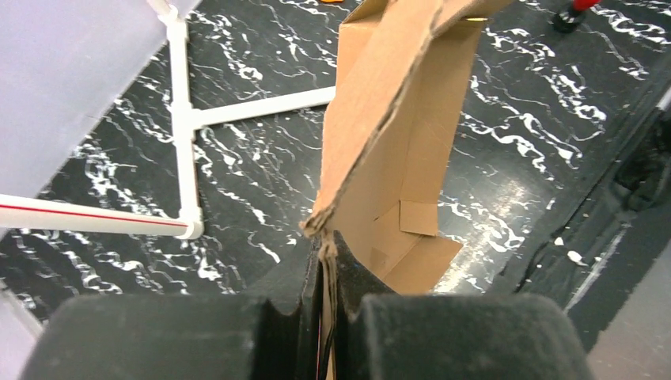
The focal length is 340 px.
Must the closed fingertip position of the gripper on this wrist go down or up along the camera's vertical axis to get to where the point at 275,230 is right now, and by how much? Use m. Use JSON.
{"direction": "down", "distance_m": 0.043}

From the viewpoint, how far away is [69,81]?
21.67 inches

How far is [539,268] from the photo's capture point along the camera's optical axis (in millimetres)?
505

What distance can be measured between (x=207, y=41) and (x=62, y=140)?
31.3cm

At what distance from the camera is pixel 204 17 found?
2.089ft

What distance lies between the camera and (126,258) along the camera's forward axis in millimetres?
580

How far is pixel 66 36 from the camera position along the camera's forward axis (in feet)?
1.67

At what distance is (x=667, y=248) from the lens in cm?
48.3

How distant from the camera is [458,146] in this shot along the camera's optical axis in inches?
21.37

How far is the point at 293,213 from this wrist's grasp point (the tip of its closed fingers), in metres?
0.41

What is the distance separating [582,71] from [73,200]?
2.923 feet

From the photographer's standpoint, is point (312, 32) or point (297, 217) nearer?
point (297, 217)

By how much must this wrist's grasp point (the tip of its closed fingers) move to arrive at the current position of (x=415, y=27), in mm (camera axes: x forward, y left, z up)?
(-65, -24, 59)

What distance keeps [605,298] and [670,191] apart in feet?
0.60

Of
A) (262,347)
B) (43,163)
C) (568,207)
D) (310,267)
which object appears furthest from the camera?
(43,163)

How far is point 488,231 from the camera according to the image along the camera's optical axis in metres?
0.52

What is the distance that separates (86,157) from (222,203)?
0.927 ft

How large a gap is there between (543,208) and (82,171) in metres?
0.78

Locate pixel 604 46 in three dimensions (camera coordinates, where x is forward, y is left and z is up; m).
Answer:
(0.539, -0.440, 0.235)

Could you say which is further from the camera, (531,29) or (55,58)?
(531,29)

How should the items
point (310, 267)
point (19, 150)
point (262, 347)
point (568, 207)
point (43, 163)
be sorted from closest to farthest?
point (262, 347) < point (310, 267) < point (568, 207) < point (19, 150) < point (43, 163)

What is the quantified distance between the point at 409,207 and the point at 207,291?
0.39 meters

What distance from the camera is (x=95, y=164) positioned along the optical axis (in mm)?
616

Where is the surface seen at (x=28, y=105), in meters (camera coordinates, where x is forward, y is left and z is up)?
(0.526, 0.468, 0.136)

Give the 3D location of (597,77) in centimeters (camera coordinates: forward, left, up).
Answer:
(53.3, -42.4, 18.2)

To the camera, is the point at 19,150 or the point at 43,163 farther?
the point at 43,163

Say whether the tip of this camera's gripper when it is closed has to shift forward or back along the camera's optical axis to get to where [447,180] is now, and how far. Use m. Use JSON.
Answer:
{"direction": "forward", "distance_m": 0.388}
